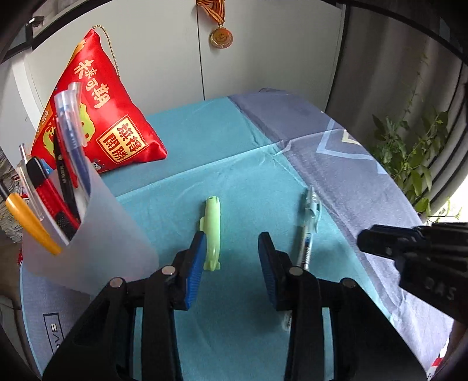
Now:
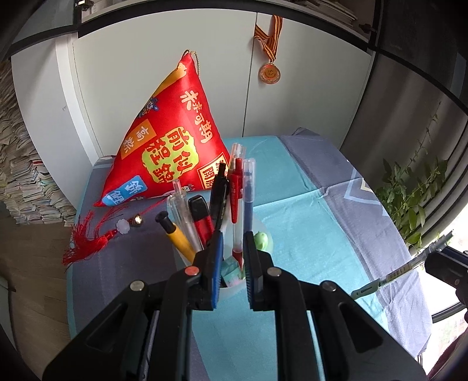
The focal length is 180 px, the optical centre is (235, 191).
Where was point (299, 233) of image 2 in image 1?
[238, 205]
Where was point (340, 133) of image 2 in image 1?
[320, 96]
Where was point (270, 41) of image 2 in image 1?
[215, 5]
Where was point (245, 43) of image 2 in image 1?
[188, 11]
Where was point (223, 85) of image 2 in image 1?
[171, 60]
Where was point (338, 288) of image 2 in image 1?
on the gripper
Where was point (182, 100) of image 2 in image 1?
[75, 71]
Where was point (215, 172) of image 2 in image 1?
[119, 139]
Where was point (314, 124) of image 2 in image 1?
[287, 88]
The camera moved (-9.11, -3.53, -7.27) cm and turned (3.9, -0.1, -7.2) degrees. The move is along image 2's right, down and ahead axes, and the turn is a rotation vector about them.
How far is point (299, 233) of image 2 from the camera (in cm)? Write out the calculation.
Match in image 1: (238, 205)
Lens distortion: too large to triangulate
Depth ≈ 24.2 cm
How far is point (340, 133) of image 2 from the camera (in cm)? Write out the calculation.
Match in image 1: (320, 96)
Lens distortion: too large to triangulate
Depth ≈ 72.2 cm
